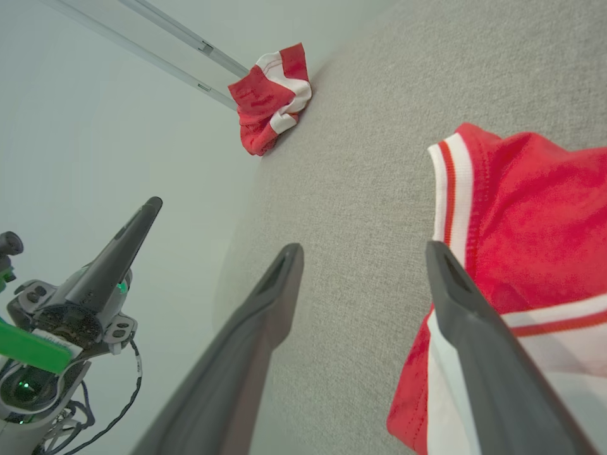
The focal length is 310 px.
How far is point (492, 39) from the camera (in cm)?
19.9
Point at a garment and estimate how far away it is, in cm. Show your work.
Location: (272, 93)
Opposite edges: (237, 109), (311, 91)
Apparent size = √((311 − 237)² + (109 − 91)²) = 76 px
True size ≈ 10.0 cm
Distance = focal length × true size / apparent size = 310 × 10.0 / 76 = 40.8 cm
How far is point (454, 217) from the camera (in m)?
0.133
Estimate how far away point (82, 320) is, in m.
0.207
